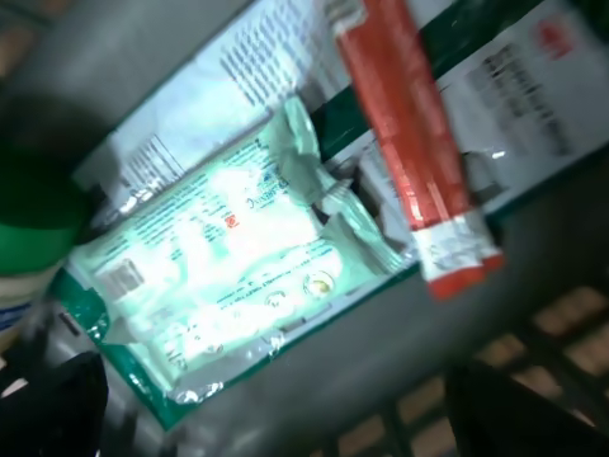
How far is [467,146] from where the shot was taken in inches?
6.86

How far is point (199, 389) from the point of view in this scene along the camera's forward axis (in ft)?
0.680

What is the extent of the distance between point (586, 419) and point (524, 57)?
132mm

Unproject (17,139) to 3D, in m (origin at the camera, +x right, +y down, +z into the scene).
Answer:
(-0.137, -0.043, 0.185)

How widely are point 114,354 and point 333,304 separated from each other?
120 millimetres

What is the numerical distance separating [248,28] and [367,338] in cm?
15.1

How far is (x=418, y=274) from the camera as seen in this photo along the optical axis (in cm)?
19.4

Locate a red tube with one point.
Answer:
(409, 140)

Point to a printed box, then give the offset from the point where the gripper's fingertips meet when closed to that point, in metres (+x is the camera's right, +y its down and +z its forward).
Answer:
(523, 89), offset (0.094, -0.088, 0.073)

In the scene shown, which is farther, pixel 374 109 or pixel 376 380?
pixel 376 380

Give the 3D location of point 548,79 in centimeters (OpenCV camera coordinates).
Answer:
(9.4, -5.8, 16.6)

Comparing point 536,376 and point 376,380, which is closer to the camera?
point 536,376

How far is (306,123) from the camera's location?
0.534 ft

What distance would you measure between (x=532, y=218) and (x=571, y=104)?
0.158ft

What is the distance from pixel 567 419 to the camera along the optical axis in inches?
2.64

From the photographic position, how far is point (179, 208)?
0.555 feet

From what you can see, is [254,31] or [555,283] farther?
[555,283]

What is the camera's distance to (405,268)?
0.191 m

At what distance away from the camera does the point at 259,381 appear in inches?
8.56
